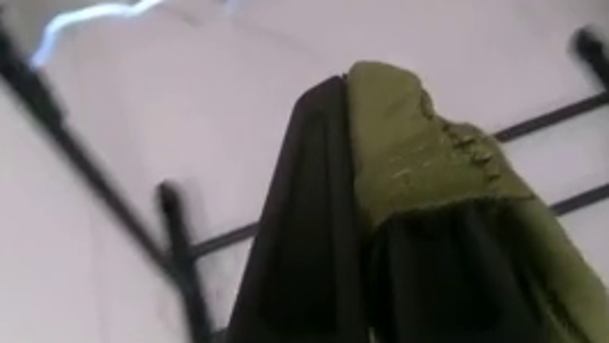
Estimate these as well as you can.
Measured in 3D, the distance from pixel x=171, y=314 to pixel x=541, y=51 is 0.73 metres.
In camera coordinates, pixel x=171, y=314 has a depth of 1.10 metres.
Measured from the camera, pixel x=263, y=72 is 1.31 metres away.
The range from the camera to pixel x=541, y=14 is 1.27 metres.
